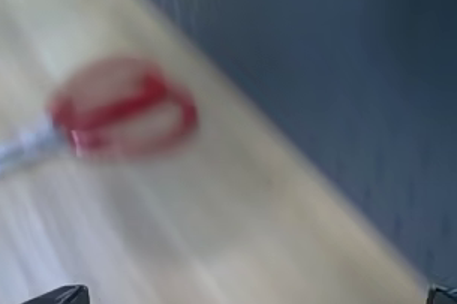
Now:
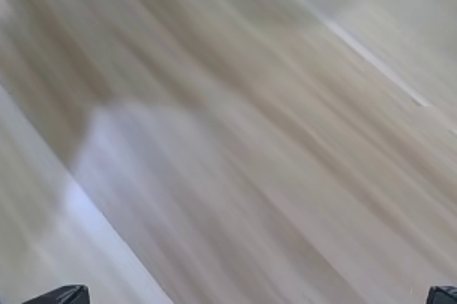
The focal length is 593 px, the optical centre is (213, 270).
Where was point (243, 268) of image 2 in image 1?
out of view
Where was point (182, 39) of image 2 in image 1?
[62, 259]
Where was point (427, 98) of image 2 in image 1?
out of view
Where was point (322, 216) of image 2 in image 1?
out of view
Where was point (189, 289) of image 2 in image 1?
out of view
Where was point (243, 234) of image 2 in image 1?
out of view
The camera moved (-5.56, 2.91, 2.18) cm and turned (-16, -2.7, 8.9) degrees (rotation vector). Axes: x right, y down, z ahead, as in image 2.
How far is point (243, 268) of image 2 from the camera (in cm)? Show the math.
In image 1: out of view, so can't triangulate
Depth: about 22.3 cm
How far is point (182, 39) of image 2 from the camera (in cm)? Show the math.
In image 1: (62, 259)
Lens distortion: small
With the camera's turn undone = (62, 259) rotated by (16, 2.7, -8.9) degrees = (73, 112)
Shift in x = 73 - 182 = -109 px
Pixels from centre = 73 - 213 = -140 px
Depth = (focal length * move right - pixels from centre * move ahead) / shift = (593 * (-5.56) - (-140) * 2.18) / (-109) = (-3297.08 - (-305.2)) / (-109) = -2991.88 / (-109) = 27.4 cm
